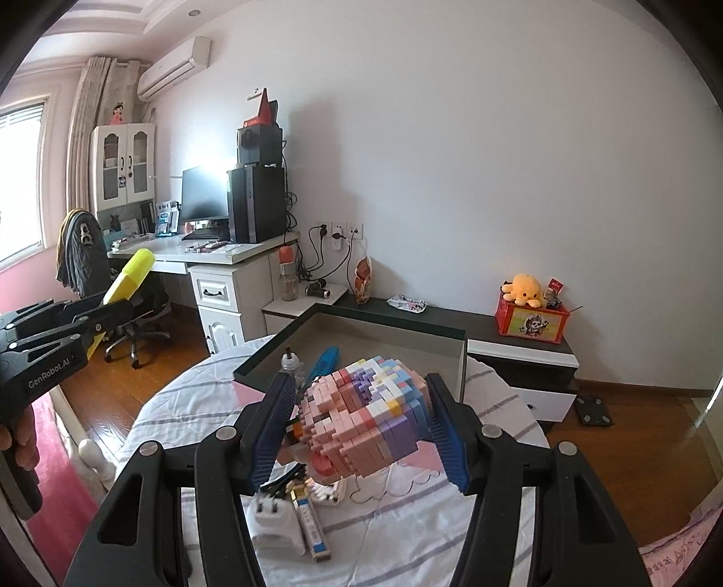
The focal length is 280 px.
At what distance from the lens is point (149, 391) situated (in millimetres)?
1232

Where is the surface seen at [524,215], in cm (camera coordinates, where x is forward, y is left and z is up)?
(107.6, -78.8, 43.9)

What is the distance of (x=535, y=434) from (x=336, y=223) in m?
1.30

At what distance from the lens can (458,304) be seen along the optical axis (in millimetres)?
1346

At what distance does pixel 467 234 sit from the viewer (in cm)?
120.5

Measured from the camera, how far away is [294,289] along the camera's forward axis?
4.381ft

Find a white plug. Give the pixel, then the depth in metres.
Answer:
(276, 519), 0.167 metres

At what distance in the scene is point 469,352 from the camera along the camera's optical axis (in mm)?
1017

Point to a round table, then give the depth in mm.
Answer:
[406, 542], 182 mm

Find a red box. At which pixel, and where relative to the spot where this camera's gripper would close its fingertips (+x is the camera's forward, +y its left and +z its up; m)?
(532, 323), offset (0.920, -0.777, -0.023)

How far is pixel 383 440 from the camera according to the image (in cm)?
8.1

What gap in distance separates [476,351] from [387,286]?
593mm

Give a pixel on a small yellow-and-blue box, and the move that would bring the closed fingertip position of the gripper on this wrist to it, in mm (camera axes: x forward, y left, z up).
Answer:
(312, 528), offset (55, 39, -153)

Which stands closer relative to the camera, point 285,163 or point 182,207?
point 285,163

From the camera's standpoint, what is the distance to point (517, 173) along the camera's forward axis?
1.01 meters

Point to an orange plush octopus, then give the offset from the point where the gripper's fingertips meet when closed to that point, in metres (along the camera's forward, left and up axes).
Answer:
[521,286], offset (0.913, -0.708, 0.134)

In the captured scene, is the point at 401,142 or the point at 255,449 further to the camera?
the point at 401,142

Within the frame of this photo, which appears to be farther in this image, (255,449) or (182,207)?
(182,207)

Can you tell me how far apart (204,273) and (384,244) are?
863 mm

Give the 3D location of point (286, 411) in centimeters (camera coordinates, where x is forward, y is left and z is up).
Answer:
(9.6, 2.6, -3.8)

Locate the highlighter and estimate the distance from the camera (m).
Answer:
(124, 282), 0.159 m

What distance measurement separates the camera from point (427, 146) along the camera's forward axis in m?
1.10

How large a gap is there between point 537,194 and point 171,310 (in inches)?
109.57
